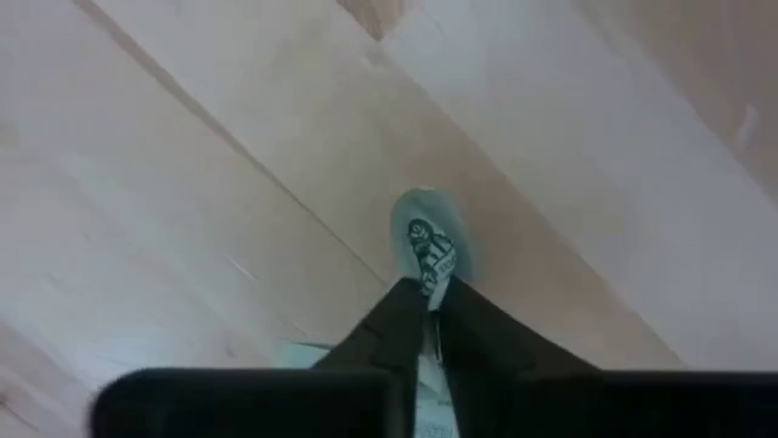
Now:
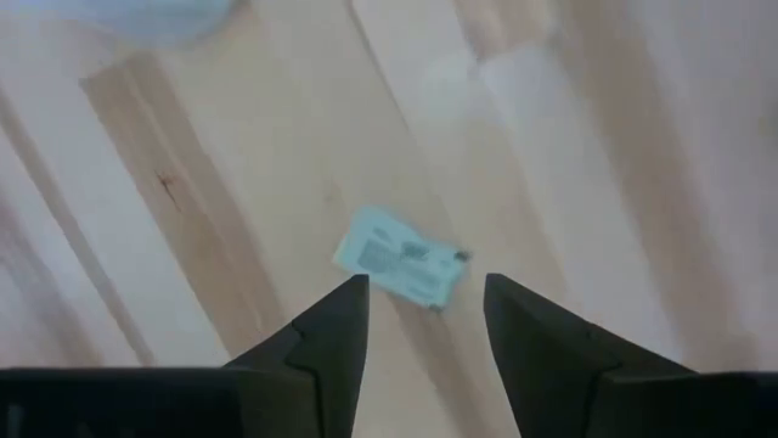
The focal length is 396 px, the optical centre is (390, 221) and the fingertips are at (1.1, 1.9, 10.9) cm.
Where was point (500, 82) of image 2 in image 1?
[423, 58]
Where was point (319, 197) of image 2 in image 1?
[217, 349]
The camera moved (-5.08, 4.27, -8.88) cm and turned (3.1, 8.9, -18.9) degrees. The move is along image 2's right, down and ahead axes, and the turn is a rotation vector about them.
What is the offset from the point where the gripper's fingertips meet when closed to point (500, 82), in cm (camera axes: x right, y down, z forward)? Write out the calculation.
Same point in image 1: (423, 58)
Lens distortion: small
Corrected for the turn = (423, 58) rotated by (-3.1, -8.9, 18.9) degrees = (409, 93)
Parallax in x = 409 − 500 = -91 px
Pixels from centre = 409 − 390 = 19 px
Depth = (focal length × move right − pixels from centre × move ahead) / parallax = (396 × (-5.08) − 19 × (-8.88)) / (-91) = (-2011.68 − (-168.72)) / (-91) = -1842.96 / (-91) = 20.3 cm
Right of the camera = (x − centre x) × depth / focal length = (500 − 390) × 20.3 / 396 = 5.6 cm
Down from the camera = (y − centre y) × depth / focal length = (82 − 221) × 20.3 / 396 = -7.1 cm
Offset = (right, down, depth) − fingertips = (5.6, -7.1, 20.3) − (1.1, 1.9, 10.9) = (4.5, -9.0, 9.4) cm
Between the fingers? no
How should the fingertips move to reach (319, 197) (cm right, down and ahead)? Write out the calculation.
Same point in image 1: (217, 349)
Lens distortion: small
Corrected for the turn = (217, 349) rotated by (-3.1, -8.9, 18.9) degrees = (94, 305)
Parallax in x = 94 − 319 = -225 px
Pixels from centre = 94 − 390 = -296 px
Depth = (focal length × move right − pixels from centre × move ahead) / parallax = (396 × (-5.08) − (-296) × (-8.88)) / (-225) = (-2011.68 − 2628.48) / (-225) = -4640.16 / (-225) = 20.6 cm
Right of the camera = (x − centre x) × depth / focal length = (319 − 390) × 20.6 / 396 = -3.7 cm
Down from the camera = (y − centre y) × depth / focal length = (197 − 221) × 20.6 / 396 = -1.2 cm
Offset = (right, down, depth) − fingertips = (-3.7, -1.2, 20.6) − (1.1, 1.9, 10.9) = (-4.8, -3.1, 9.7) cm
Between the fingers? no
